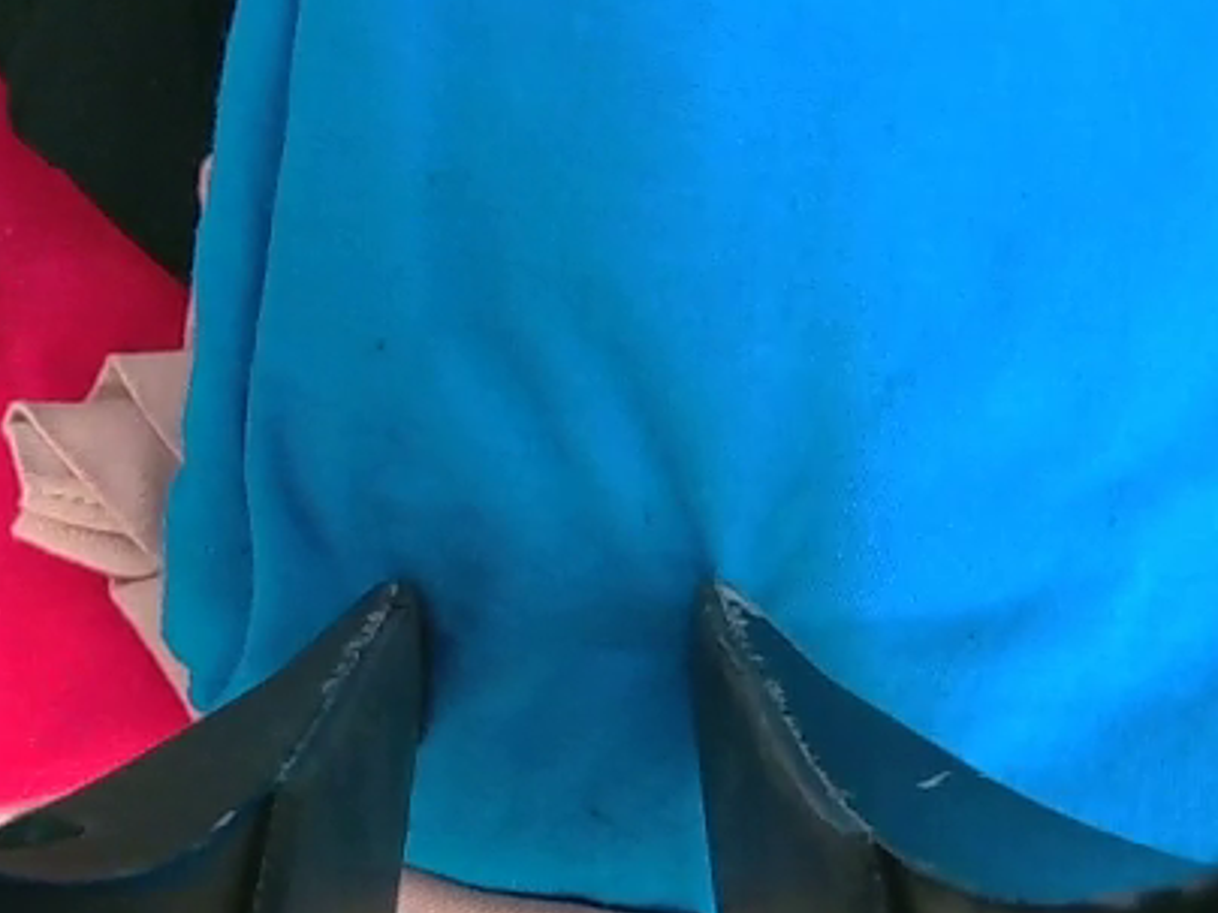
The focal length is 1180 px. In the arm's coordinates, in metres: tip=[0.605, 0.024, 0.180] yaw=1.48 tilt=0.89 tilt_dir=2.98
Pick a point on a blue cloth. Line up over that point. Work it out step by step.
Blue cloth: pixel (896, 185)
Where the gripper would land: (553, 611)
Error right in the picture ≈ 0.037 m
Error up in the picture ≈ 0.050 m
Picture right, in the arm's axes = (cos(yaw), sin(yaw)) = (cos(1.48), sin(1.48)) = (0.091, 0.996)
Picture up, in the arm's axes = (-sin(yaw), cos(yaw)) = (-0.996, 0.091)
Move = error right · picture right + error up · picture up = 0.037 · (0.091, 0.996) + 0.050 · (-0.996, 0.091) = (-0.046, 0.041) m
Target = tip + move = (0.605, 0.024) + (-0.046, 0.041) = (0.559, 0.065) m
Distance to move = √((-0.046)² + 0.041²) = 0.062 m
Lined up before moving (within 0.02 m)? 0.062 ≥ 0.02, so no
